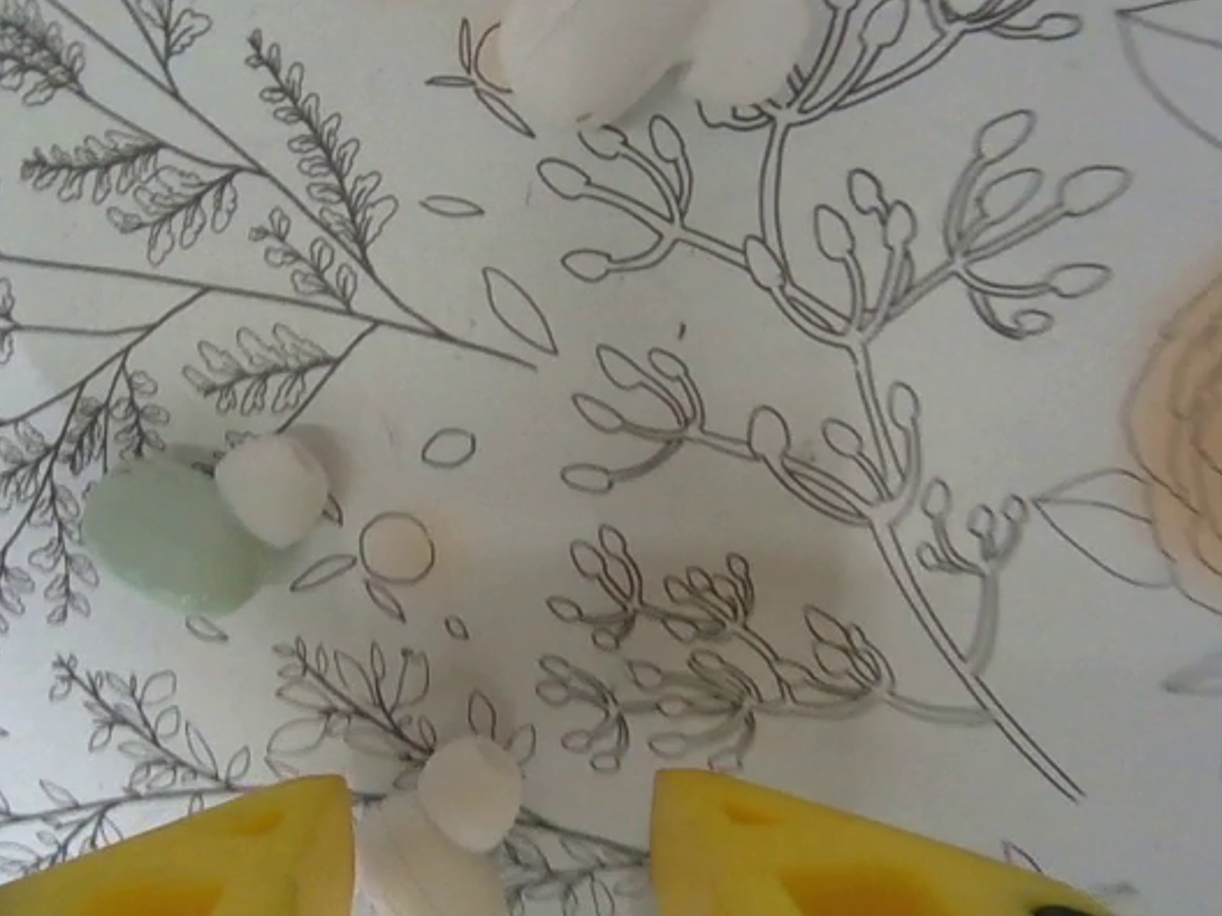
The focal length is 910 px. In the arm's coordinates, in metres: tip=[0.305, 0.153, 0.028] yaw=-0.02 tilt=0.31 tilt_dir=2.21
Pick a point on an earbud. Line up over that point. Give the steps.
Earbud: at (439, 856)
Where the gripper would land: (518, 767)
Gap right in the image ≈ -0.009 m
Gap up in the image ≈ -0.011 m
Image right, in the arm's axes = (cos(yaw), sin(yaw)) = (cos(-0.02), sin(-0.02)) = (1.000, -0.020)
Image up, in the arm's axes = (-sin(yaw), cos(yaw)) = (0.020, 1.000)
Move = gap right · image right + gap up · image up = -0.009 · (1.000, -0.020) + (-0.011) · (0.020, 1.000) = (-0.009, -0.011) m
Goal = tip + move = (0.305, 0.153) + (-0.009, -0.011) = (0.296, 0.142) m
Length of the move = √((-0.009)² + (-0.011)²) = 0.014 m
Lined up before the move (within 0.02 m)? 0.014 < 0.02, so yes
